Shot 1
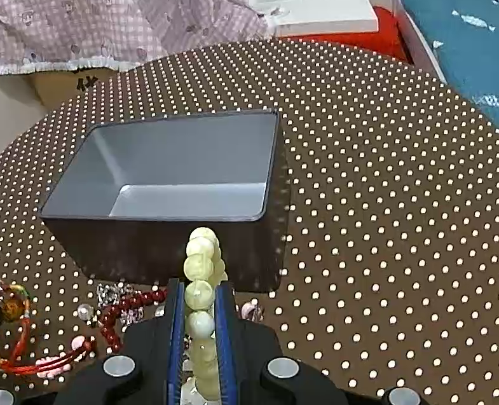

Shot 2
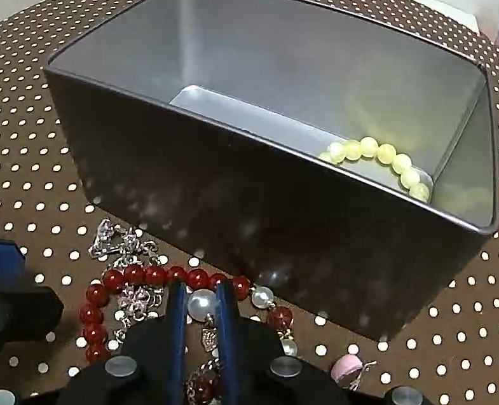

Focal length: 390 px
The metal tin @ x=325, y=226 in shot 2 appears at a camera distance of 4.0 in.
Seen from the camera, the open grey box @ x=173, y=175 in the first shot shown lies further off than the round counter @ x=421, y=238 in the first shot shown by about 2.5 in.
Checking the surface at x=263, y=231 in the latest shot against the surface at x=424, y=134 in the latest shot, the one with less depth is the surface at x=263, y=231 in the latest shot.
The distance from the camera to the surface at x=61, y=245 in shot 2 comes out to 5.8 in.
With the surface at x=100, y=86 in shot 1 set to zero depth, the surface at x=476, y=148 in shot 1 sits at -7.7 in.
